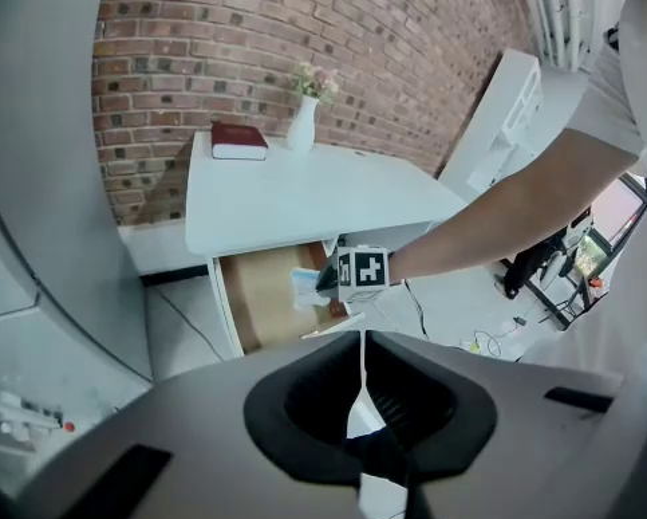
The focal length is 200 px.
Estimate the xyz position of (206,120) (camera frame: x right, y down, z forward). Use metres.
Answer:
(-0.472, -0.508, 0.636)

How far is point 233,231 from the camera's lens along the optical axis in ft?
1.20

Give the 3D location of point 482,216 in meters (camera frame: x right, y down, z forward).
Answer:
(0.209, -0.053, 0.210)

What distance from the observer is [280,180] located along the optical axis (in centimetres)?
54.2

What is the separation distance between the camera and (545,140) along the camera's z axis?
1.22 m

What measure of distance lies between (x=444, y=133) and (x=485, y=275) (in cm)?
169.7

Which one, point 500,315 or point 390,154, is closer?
point 390,154

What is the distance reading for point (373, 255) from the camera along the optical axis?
1.015 ft

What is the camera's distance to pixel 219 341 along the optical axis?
3.115ft

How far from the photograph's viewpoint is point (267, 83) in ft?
2.05

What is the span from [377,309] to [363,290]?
42.03 inches

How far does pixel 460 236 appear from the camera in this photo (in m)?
0.24

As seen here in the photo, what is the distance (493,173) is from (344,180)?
2.16m

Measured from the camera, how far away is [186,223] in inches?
13.47

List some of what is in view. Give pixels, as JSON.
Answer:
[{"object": "brick wall", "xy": [308, 14]}]

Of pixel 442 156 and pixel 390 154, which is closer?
pixel 390 154

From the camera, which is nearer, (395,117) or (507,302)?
(395,117)

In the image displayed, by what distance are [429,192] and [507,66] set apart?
1.46m
